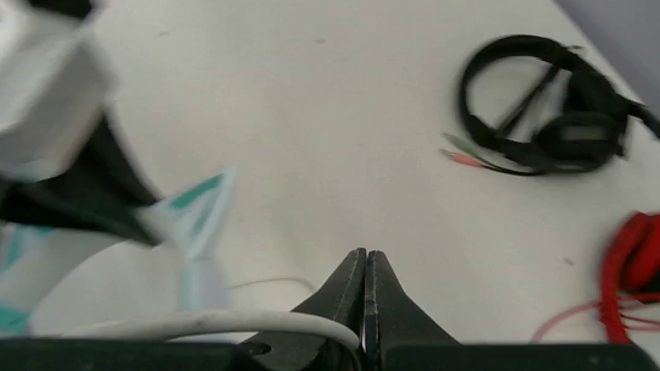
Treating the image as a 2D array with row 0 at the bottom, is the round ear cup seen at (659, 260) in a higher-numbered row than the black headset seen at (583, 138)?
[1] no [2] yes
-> 1
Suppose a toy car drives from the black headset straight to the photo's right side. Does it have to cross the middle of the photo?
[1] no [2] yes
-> 1
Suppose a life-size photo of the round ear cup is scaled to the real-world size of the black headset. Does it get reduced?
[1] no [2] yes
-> 1
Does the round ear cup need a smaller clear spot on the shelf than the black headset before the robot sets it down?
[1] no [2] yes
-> 2
